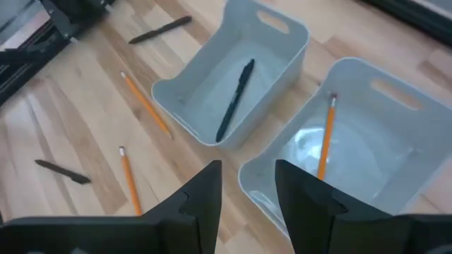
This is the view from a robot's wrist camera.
Poking the thin orange wooden pencil at pixel (126, 165) so it moves away from the image's vertical centre line: right or left side?
Answer: right
Printing this photo line by line beginning at the top, would the thin orange wooden pencil at pixel (126, 165) start printing later than the black pen at pixel (248, 68)?
Answer: yes
If this photo were flipped left-to-right, would the black pen at pixel (248, 68) appear to the right or left of the thin orange wooden pencil at pixel (126, 165)?
Answer: left
